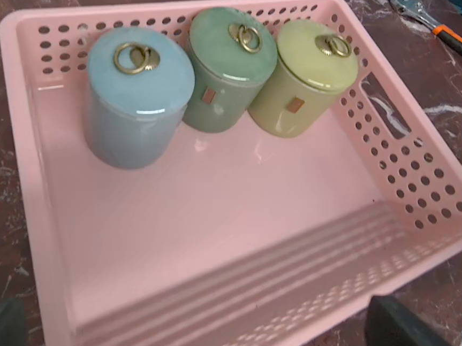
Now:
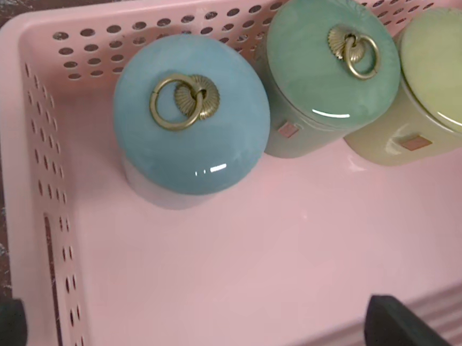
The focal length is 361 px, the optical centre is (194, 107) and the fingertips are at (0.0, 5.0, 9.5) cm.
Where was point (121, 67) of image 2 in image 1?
[85, 59]
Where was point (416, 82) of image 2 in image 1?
[288, 59]
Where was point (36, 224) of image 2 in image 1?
[39, 161]
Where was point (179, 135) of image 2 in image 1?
[135, 78]
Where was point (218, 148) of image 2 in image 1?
[161, 88]
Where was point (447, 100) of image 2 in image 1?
[308, 69]
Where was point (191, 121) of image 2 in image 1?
[142, 69]
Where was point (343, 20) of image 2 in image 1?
[237, 20]
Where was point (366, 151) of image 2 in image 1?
[267, 124]
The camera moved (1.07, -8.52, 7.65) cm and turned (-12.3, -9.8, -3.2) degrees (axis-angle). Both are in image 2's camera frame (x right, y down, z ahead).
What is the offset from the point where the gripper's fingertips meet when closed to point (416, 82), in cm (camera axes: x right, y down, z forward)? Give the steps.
In image 1: (288, 59)
Lens distortion: small
With the camera's turn undone = (288, 59) rotated by (12.3, 9.8, 3.2) degrees = (371, -22)
Shift in y = -22 - 82 = -104 px
Pixels from centre = -22 - 107 = -129 px
Depth = (focal length * move down - pixels from centre * move ahead) / shift = (361 * (-8.52) - (-129) * 7.65) / (-104) = (-3075.72 - (-986.85)) / (-104) = -2088.87 / (-104) = 20.1 cm
Right of the camera = (x - centre x) * depth / focal length = (416 - 194) * 20.1 / 361 = 12.4 cm
Down from the camera = (y - centre y) * depth / focal length = (82 - 107) * 20.1 / 361 = -1.4 cm
From the fingertips = (right, down, depth) - fingertips = (12.4, -1.4, 20.1) - (0.0, 5.0, 9.5) = (12.4, -6.4, 10.6) cm
Between the fingers? no
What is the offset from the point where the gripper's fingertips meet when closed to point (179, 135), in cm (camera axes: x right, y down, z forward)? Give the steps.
In image 1: (135, 78)
Lens distortion: small
With the camera's turn undone = (135, 78) rotated by (12.3, 9.8, 3.2) degrees = (200, -4)
Shift in y = -4 - 135 = -139 px
Pixels from centre = -4 - 107 = -111 px
Depth = (focal length * move down - pixels from centre * move ahead) / shift = (361 * (-8.52) - (-111) * 7.65) / (-139) = (-3075.72 - (-849.15)) / (-139) = -2226.57 / (-139) = 16.0 cm
Right of the camera = (x - centre x) * depth / focal length = (179 - 194) * 16.0 / 361 = -0.7 cm
Down from the camera = (y - centre y) * depth / focal length = (135 - 107) * 16.0 / 361 = 1.2 cm
From the fingertips = (right, down, depth) - fingertips = (-0.7, 1.2, 16.0) - (0.0, 5.0, 9.5) = (-0.7, -3.8, 6.5) cm
Between the fingers? no
